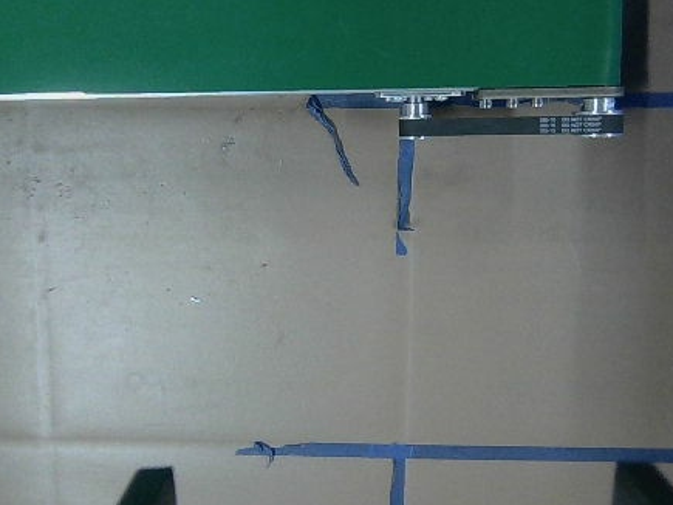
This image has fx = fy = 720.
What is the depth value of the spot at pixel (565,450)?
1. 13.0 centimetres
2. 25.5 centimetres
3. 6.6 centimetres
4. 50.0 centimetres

4

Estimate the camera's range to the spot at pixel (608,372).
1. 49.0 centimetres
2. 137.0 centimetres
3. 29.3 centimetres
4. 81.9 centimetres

1

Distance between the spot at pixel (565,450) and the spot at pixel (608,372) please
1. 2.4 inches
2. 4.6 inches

1

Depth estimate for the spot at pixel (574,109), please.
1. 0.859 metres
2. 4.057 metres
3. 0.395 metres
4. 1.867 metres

3

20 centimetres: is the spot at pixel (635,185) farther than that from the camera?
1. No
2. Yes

2

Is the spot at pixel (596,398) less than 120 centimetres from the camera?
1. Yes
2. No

1

